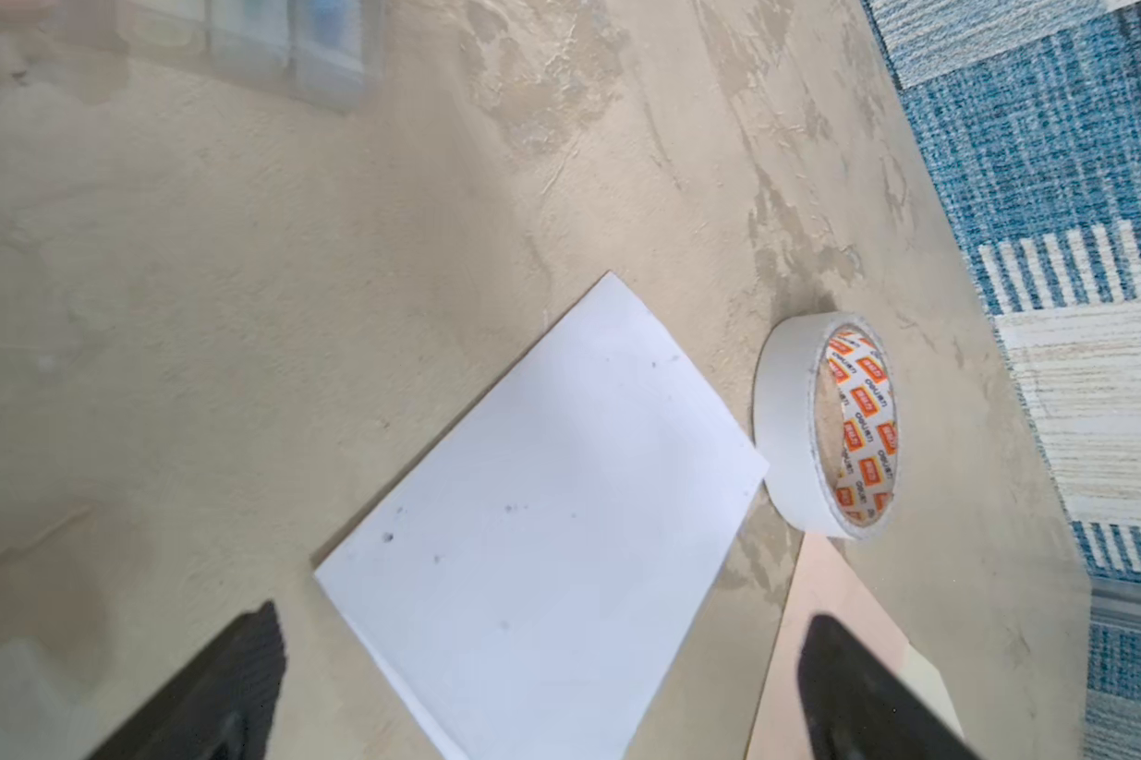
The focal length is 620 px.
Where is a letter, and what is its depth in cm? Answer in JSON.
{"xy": [545, 529], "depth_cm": 16.8}
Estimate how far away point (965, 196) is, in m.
0.472
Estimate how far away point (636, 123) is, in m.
0.233
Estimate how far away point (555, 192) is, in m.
0.202
